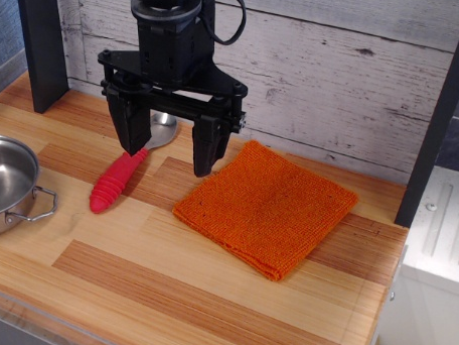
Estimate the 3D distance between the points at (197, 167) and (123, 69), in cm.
7.9
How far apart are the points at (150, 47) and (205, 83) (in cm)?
3.9
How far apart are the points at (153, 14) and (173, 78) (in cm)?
4.2
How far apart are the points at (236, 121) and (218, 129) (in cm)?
1.2
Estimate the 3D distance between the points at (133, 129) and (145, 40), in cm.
7.4
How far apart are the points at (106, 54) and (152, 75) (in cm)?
4.4
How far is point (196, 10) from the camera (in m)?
0.34
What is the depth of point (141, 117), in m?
0.42
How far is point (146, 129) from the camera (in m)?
0.43
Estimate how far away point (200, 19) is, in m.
0.36
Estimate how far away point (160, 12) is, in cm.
33.8
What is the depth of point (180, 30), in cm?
34.5
